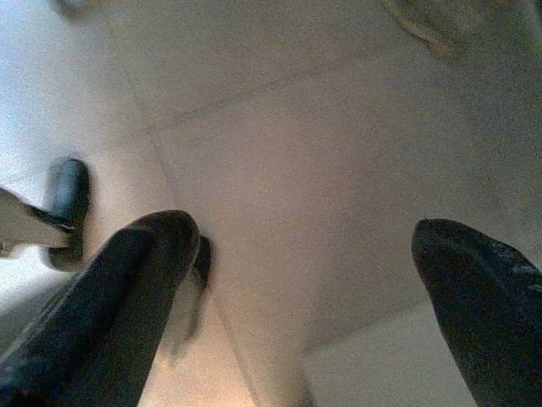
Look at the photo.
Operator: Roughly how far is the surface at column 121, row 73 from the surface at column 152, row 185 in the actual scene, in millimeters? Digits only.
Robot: 207
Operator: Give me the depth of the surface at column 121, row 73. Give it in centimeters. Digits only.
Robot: 60.8
